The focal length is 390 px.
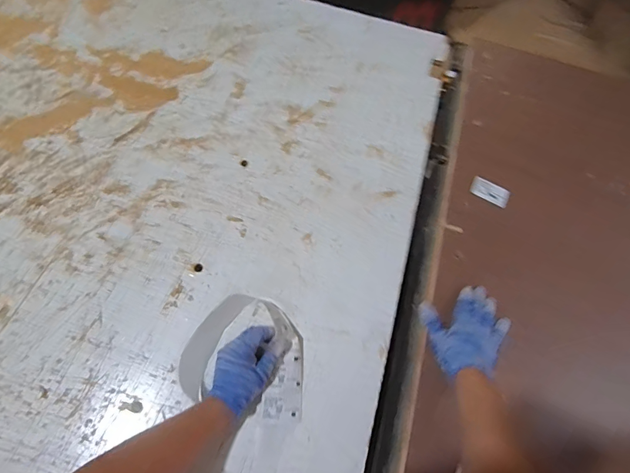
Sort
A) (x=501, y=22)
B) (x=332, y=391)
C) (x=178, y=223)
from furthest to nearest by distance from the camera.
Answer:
(x=501, y=22)
(x=178, y=223)
(x=332, y=391)

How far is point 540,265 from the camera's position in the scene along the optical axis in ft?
2.487

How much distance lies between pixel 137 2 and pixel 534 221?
1.001 m

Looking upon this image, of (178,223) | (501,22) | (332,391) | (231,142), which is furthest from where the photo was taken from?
(501,22)

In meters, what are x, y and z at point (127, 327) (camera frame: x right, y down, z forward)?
(-0.288, 0.140, 0.601)

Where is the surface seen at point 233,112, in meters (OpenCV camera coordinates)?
(-0.164, -0.247, 0.779)

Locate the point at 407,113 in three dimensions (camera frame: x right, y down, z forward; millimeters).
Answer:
(193, -256, 816)

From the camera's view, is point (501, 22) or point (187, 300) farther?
point (501, 22)

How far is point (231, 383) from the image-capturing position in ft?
1.758

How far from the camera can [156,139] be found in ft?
2.445

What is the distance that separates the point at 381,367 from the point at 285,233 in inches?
10.71

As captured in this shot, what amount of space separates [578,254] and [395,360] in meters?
0.407

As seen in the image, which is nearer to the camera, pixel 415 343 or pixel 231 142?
pixel 415 343

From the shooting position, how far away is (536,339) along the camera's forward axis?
2.290ft

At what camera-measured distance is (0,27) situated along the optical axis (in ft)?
2.736

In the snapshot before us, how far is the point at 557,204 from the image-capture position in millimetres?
774

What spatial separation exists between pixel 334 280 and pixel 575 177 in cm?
52.3

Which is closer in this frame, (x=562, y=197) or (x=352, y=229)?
(x=352, y=229)

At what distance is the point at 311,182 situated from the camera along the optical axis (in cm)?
73.1

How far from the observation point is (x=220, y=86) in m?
0.809

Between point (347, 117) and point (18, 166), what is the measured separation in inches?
24.08

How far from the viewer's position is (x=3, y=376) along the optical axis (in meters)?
0.559

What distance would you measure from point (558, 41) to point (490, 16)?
0.429 metres
